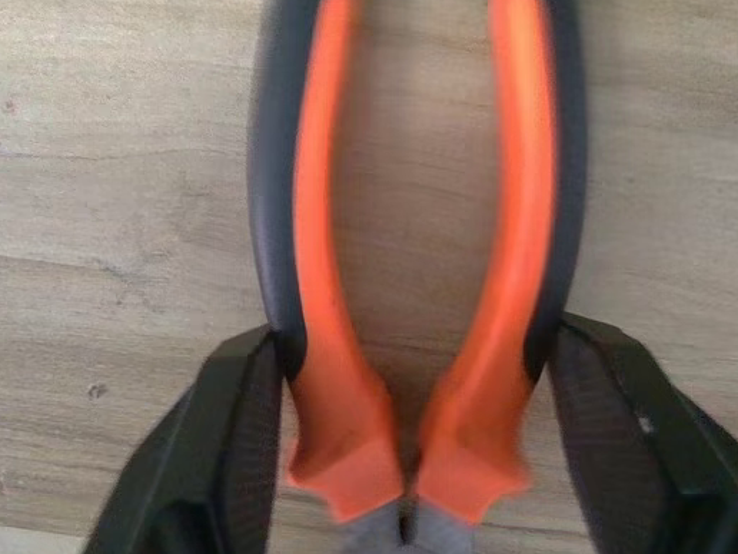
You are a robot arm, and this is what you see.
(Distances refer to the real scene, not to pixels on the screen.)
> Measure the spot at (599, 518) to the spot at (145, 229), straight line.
9.0 centimetres
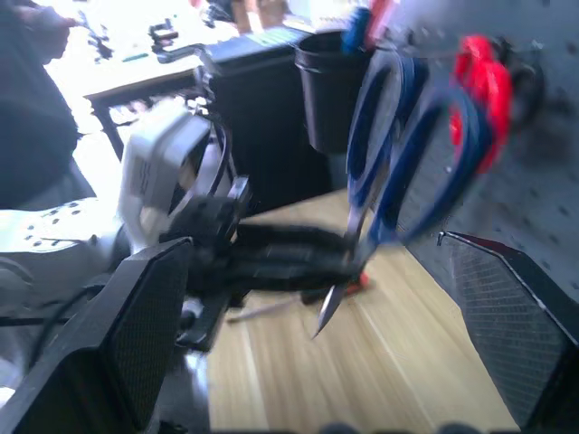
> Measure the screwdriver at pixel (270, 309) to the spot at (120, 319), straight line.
39.1 centimetres
